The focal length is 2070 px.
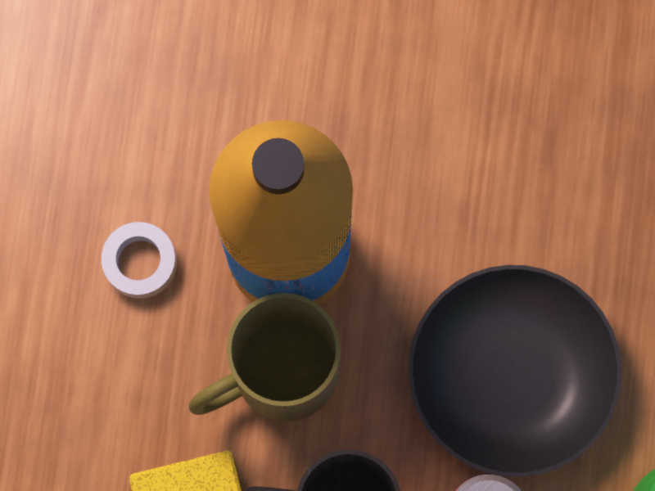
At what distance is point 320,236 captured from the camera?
1.254 metres

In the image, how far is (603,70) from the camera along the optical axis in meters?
1.521

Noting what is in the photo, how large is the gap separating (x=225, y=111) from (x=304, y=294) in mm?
179

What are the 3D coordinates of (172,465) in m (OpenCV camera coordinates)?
(-0.108, 0.153, 1.440)

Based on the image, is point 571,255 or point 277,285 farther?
point 571,255

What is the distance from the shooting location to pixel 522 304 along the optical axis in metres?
1.483

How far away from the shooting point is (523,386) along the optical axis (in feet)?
4.848

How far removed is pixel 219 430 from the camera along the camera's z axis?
147.7 cm

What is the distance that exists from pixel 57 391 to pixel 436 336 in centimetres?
27.3

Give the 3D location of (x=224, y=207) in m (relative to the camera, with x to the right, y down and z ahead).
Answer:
(-0.062, -0.023, 1.253)

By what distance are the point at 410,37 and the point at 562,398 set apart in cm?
28.7

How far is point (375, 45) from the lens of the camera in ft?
5.003

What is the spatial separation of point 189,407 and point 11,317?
0.168 meters

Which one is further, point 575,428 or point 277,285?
point 575,428

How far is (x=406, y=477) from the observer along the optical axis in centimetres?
147.1

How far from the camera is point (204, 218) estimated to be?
150.3 centimetres

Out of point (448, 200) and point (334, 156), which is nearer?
point (334, 156)
